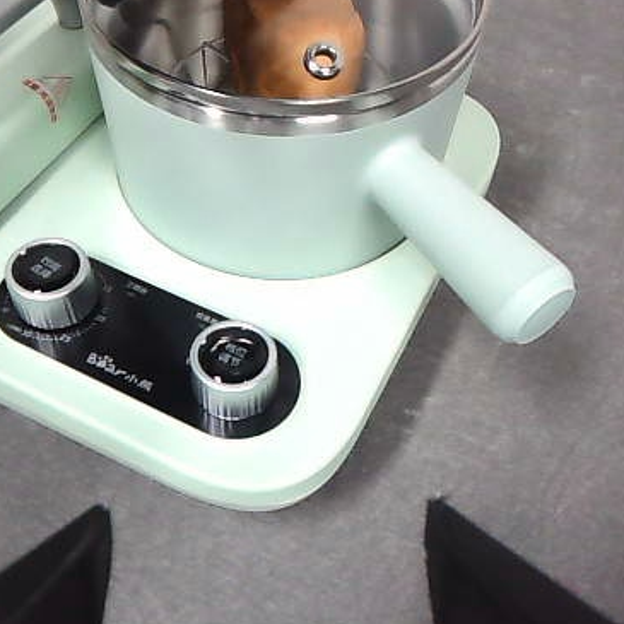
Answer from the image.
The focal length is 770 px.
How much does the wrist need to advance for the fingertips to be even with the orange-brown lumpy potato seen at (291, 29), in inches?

The along-axis distance from the fingertips to the orange-brown lumpy potato seen at (291, 29) works out to 8.5 inches.

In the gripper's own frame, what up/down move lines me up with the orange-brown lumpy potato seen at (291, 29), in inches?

The up/down offset of the orange-brown lumpy potato seen at (291, 29) from the tool axis, in the gripper frame, is 3.0 inches up.

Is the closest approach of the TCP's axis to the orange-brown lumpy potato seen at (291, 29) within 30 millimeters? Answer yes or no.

no

